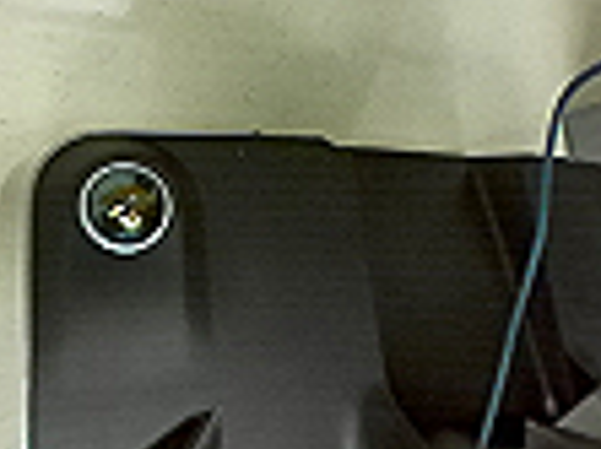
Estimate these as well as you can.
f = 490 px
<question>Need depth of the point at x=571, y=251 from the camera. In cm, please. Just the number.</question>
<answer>47.5</answer>
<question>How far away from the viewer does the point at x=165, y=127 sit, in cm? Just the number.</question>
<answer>61.5</answer>
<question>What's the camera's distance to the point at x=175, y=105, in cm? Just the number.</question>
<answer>62.6</answer>
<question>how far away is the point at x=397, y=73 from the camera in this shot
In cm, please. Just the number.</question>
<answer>79.8</answer>
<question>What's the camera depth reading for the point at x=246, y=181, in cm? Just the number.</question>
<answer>33.7</answer>
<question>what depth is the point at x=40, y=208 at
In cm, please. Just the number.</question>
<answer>27.9</answer>
